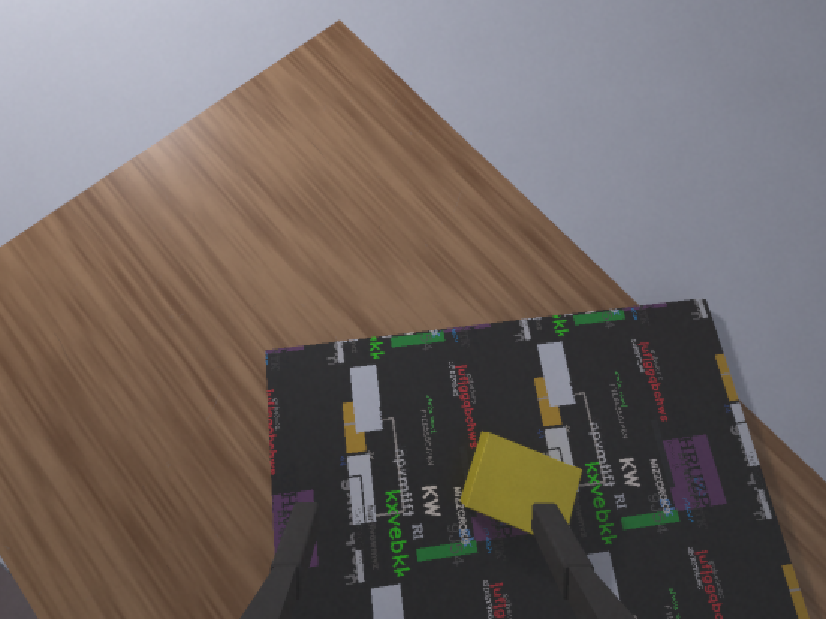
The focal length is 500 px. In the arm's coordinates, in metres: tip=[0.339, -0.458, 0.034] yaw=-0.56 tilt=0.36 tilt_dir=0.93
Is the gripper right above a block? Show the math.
Block: at (516, 482)
Where the gripper would land: (409, 485)
Gap right in the image ≈ 0.049 m
Gap up in the image ≈ 0.003 m
Image right, in the arm's axes = (cos(yaw), sin(yaw)) = (cos(-0.56), sin(-0.56)) = (0.847, -0.531)
Image up, in the arm's axes = (-sin(yaw), cos(yaw)) = (0.531, 0.847)
Move = gap right × image right + gap up × image up = 0.049 × (0.847, -0.531) + 0.003 × (0.531, 0.847) = (0.043, -0.023) m
Target = tip + move = (0.339, -0.458) + (0.043, -0.023) = (0.382, -0.481) m
Length of the move = √(0.043² + (-0.023)²) = 0.049 m
Lined up (within 0.02 m)? 0.049 ≥ 0.02, so no
